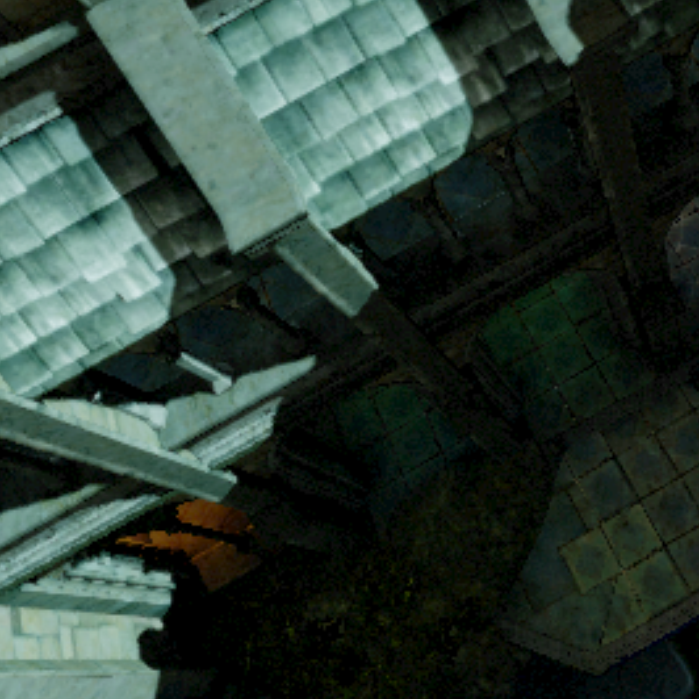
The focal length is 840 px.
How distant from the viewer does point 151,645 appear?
1562 cm

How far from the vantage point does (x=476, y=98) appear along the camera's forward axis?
297 inches

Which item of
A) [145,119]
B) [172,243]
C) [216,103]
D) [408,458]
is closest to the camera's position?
[216,103]

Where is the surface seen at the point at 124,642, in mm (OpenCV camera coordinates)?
(-3264, 4226, 15034)

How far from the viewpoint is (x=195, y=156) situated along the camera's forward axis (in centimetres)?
714

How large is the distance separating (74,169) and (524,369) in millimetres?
9973

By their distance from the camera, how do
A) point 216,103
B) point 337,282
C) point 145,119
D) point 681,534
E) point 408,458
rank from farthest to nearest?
point 408,458 > point 681,534 > point 337,282 > point 145,119 > point 216,103

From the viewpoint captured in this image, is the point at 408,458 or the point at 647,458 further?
the point at 408,458

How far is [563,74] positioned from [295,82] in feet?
8.24

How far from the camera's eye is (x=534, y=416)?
15.4 metres

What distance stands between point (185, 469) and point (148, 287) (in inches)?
141

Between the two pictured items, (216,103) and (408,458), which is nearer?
(216,103)

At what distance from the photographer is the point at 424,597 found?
1535 centimetres

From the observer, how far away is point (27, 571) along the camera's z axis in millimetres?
12203

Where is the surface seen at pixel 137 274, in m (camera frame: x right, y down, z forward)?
(-1.91, -0.77, 8.26)

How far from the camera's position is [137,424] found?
1060cm

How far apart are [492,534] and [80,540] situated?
658 cm

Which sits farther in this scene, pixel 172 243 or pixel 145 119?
pixel 172 243

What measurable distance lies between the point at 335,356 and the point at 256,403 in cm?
116

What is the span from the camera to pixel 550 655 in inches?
574

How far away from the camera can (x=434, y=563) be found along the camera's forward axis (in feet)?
50.4

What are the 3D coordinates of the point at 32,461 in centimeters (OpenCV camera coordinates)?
(-347, 109, 1078)

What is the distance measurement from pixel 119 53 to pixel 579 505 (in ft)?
36.6
